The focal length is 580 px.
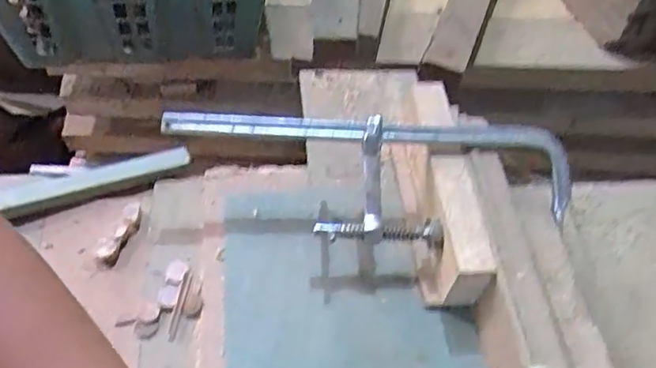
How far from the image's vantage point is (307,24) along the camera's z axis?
87.8 centimetres

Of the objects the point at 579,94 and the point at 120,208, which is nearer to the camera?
the point at 120,208

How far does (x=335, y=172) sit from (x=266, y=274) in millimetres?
131

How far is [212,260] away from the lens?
0.52 m

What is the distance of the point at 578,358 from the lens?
428 millimetres

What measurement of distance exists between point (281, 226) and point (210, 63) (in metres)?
0.41

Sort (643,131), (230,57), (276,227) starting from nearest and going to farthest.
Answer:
(276,227) → (230,57) → (643,131)

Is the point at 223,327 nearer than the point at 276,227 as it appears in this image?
Yes

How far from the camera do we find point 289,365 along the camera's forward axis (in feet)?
1.55

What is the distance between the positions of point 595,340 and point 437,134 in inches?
8.24

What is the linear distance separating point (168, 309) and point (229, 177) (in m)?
0.15

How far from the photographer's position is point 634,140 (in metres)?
1.02

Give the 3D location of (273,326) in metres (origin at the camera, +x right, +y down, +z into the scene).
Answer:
(-0.046, 0.120, 0.493)

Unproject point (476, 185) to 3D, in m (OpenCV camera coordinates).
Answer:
(0.126, 0.002, 0.493)

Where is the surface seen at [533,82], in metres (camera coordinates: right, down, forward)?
(0.312, -0.154, 0.887)

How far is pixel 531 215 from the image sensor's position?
0.50 m

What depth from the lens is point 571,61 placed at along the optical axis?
0.97 metres

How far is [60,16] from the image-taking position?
760 mm

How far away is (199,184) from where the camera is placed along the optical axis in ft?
1.86

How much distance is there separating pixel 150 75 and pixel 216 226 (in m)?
0.42

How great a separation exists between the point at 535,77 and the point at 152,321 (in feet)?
2.19

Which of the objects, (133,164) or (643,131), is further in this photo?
(643,131)

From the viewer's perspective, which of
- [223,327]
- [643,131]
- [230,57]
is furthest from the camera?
[643,131]
